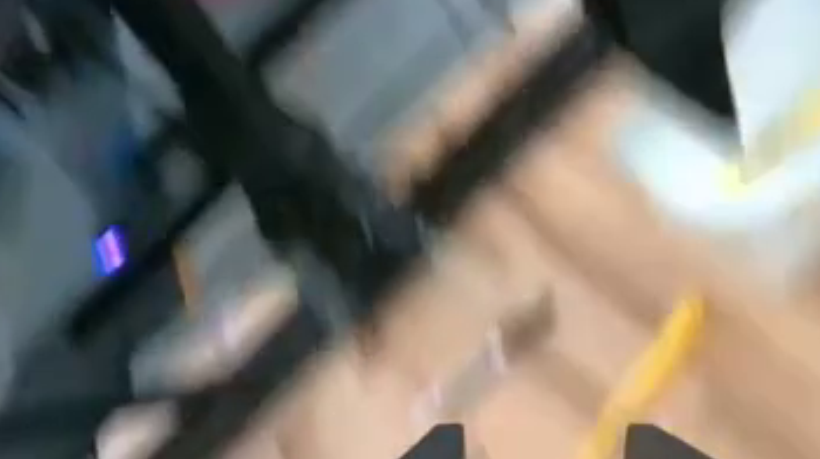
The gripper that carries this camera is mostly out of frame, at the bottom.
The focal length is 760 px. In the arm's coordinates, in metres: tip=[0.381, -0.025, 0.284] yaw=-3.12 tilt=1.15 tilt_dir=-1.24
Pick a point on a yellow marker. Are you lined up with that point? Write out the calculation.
Yellow marker: pixel (664, 357)
Where the gripper would land, going straight down: below the image
Error right in the image ≈ -0.068 m
Error up in the image ≈ 0.229 m
Image right, in the arm's axes = (cos(yaw), sin(yaw)) = (cos(-3.12), sin(-3.12)) = (-1.000, -0.022)
Image up, in the arm's axes = (-sin(yaw), cos(yaw)) = (0.022, -1.000)
Move = error right · image right + error up · image up = -0.068 · (-1.000, -0.022) + 0.229 · (0.022, -1.000) = (0.073, -0.228) m
Target = tip + move = (0.381, -0.025) + (0.073, -0.228) = (0.454, -0.253) m
Length of the move = √(0.073² + (-0.228)²) = 0.239 m
Lined up (within 0.02 m)? 0.239 ≥ 0.02, so no
